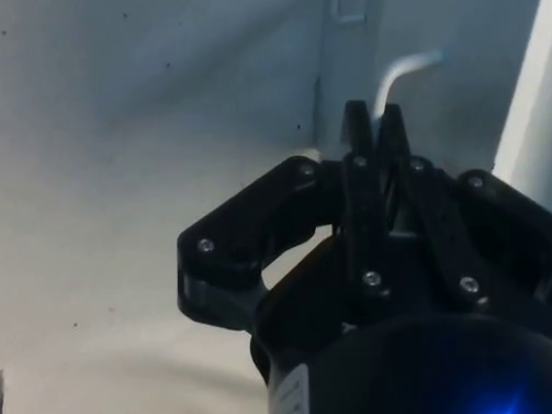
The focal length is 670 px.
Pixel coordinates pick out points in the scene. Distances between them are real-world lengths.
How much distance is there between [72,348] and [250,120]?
0.265m

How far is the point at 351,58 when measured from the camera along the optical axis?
0.541 meters

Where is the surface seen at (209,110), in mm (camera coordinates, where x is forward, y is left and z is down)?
(556, 55, -80)

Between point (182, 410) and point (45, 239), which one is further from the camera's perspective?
point (182, 410)

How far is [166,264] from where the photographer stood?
2.030 ft

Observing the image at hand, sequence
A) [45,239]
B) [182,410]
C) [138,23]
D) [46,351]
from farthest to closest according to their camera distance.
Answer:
[182,410]
[46,351]
[45,239]
[138,23]

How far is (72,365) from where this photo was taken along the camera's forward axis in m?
0.624

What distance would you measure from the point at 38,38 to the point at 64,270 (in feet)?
0.652

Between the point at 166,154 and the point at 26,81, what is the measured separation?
0.412 feet

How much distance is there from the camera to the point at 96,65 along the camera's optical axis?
491 millimetres

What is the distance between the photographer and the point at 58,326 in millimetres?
595

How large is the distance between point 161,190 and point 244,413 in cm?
34.9

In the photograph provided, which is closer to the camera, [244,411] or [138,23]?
[138,23]

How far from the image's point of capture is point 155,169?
561 millimetres

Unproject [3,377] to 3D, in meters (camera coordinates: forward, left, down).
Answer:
(0.592, 0.240, 0.150)

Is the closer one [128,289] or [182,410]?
[128,289]

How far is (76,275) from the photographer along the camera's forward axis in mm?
576

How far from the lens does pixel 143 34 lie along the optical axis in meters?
0.497

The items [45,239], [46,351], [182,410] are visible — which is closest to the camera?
[45,239]

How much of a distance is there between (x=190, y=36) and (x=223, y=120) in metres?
0.079

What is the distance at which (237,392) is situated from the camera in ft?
2.518

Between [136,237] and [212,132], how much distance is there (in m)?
0.115

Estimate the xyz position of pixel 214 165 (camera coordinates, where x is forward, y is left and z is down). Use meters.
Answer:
(0.587, 0.054, -0.037)
